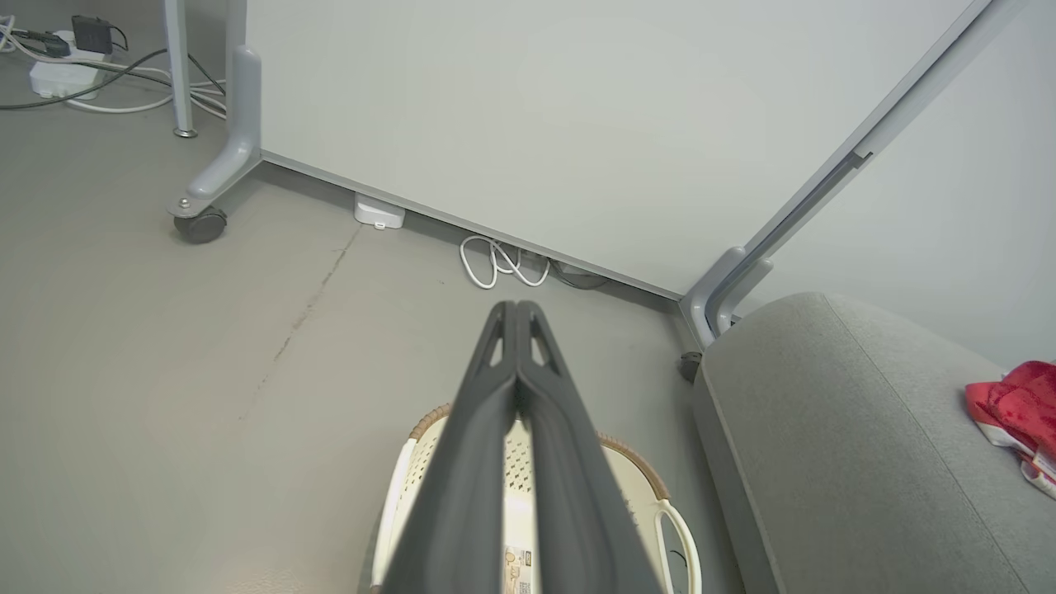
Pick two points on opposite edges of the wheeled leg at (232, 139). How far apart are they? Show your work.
True span ≈ 28.2 cm
Endpoints: (189, 240), (261, 72)
Span in pixels = √((261 − 189)² + (240 − 72)²) = 183 px
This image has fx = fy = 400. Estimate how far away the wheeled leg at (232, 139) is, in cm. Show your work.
Distance from the camera = focal length × true span ÷ span in pixels = 400 × 28.2 ÷ 183 = 61.6 cm
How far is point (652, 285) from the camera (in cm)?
91.4
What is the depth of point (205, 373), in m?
0.480
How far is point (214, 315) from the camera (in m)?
0.533
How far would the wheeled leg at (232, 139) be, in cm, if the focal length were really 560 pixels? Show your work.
Distance from the camera = focal length × true span ÷ span in pixels = 560 × 28.2 ÷ 183 = 86.3 cm
